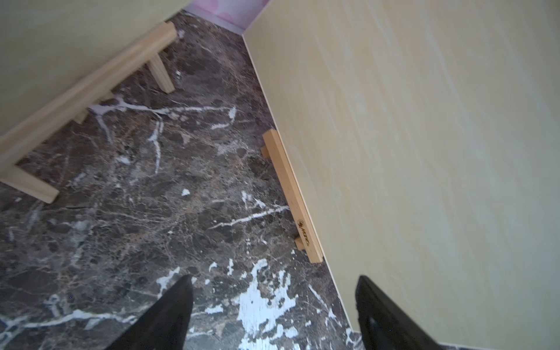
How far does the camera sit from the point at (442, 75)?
170 millimeters
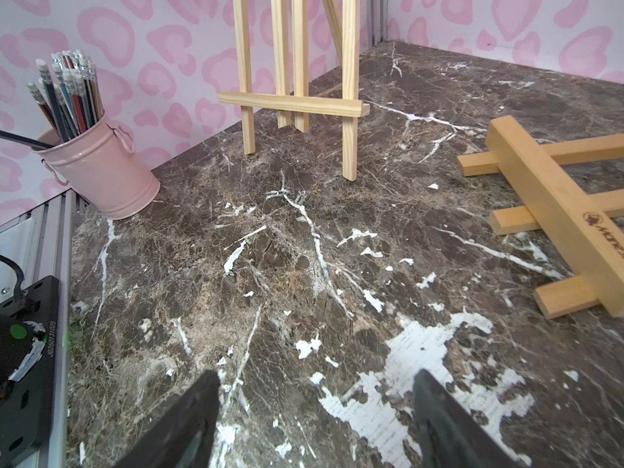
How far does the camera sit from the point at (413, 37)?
580 millimeters
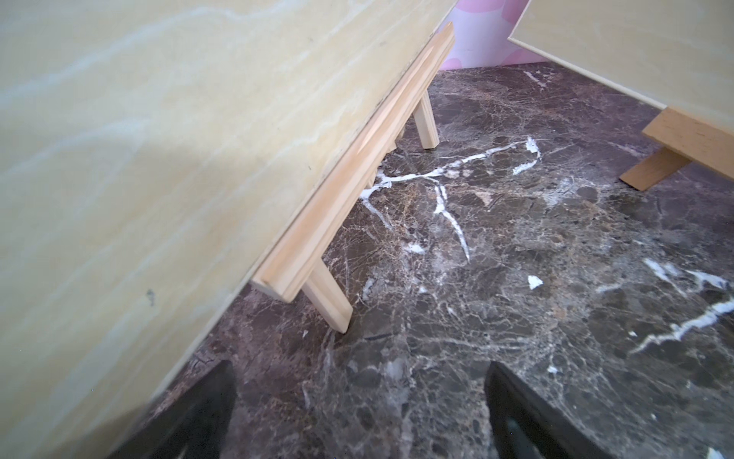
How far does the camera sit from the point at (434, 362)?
150 millimeters
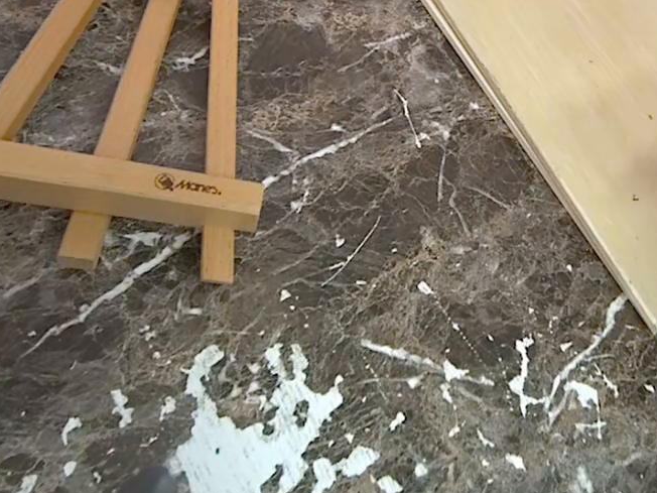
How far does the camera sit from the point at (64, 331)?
449 millimeters
